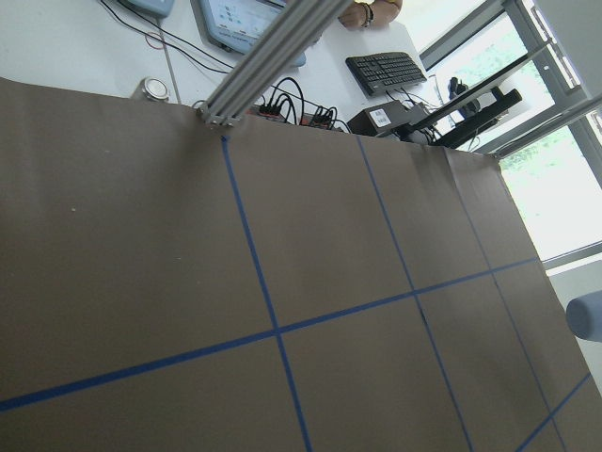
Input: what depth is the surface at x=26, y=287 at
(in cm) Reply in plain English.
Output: 48.2 centimetres or so.
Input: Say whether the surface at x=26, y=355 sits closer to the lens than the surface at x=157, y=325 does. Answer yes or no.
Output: Yes
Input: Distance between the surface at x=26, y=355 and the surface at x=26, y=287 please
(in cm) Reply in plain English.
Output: roughly 7.4 centimetres
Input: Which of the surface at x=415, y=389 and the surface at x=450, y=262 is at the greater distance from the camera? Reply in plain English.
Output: It would be the surface at x=450, y=262.
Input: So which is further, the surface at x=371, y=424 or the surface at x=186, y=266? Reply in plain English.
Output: the surface at x=371, y=424
